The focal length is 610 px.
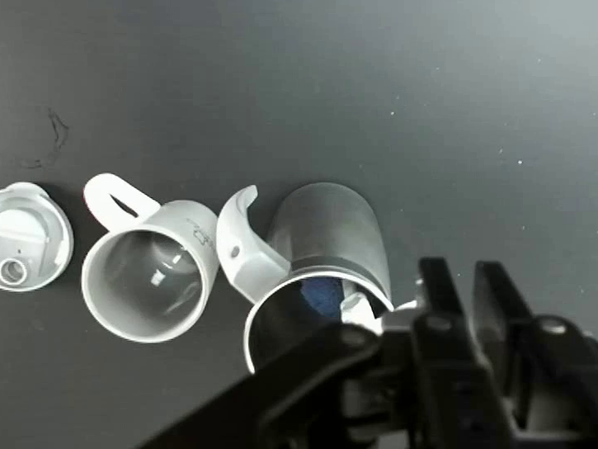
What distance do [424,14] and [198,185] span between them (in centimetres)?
23.8

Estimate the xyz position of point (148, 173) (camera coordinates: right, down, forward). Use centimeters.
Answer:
(-12.7, -4.3, 53.4)

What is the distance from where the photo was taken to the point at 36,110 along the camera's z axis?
1.722 ft

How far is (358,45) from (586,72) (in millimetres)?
195

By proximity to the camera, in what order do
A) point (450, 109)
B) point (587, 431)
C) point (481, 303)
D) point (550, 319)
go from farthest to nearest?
point (450, 109), point (481, 303), point (550, 319), point (587, 431)

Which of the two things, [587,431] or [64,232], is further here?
[64,232]

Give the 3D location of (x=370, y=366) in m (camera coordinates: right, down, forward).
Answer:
(0.014, 0.028, 0.116)

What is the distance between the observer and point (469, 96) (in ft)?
1.66

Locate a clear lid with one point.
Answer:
(17, 239)

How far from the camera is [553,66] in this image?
0.50m

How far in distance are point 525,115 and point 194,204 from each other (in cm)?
29.4

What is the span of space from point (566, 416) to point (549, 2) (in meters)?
0.47

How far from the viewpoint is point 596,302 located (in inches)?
21.61

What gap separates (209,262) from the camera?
1.448 feet

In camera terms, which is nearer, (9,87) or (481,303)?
(481,303)

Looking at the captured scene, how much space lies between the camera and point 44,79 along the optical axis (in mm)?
518

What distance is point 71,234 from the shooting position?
539 mm

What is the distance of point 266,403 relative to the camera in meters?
0.10
